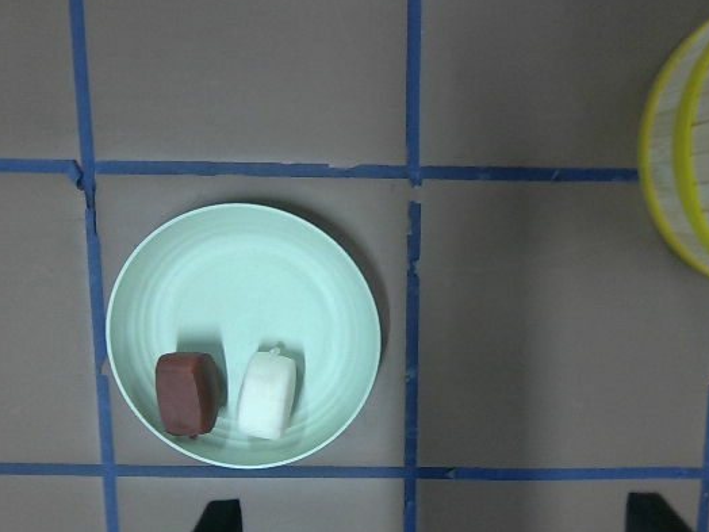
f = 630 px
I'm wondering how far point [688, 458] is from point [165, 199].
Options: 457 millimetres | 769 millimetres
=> 457 millimetres
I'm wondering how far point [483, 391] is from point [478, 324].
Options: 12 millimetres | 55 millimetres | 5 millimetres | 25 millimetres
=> 55 millimetres
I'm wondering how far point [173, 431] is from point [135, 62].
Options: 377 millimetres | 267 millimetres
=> 267 millimetres
